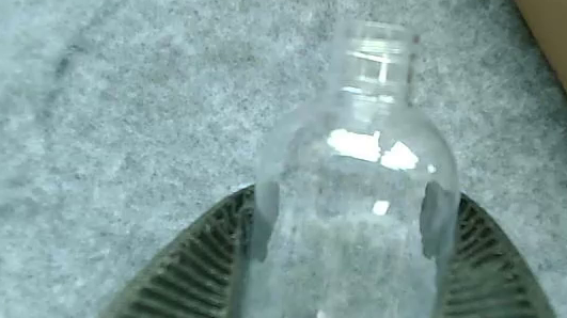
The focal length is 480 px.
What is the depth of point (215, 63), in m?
0.152
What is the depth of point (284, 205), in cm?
10.9
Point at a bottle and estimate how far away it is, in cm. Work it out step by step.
Position in the image: (349, 248)
Opposite edges: (256, 183), (456, 212)
Apparent size = √((456 - 256)² + (212 - 183)²) = 202 px
Physical size ≈ 4.6 cm
Depth = focal length × physical size / apparent size = 480 × 4.6 / 202 = 10.9 cm
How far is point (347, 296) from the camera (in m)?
0.104
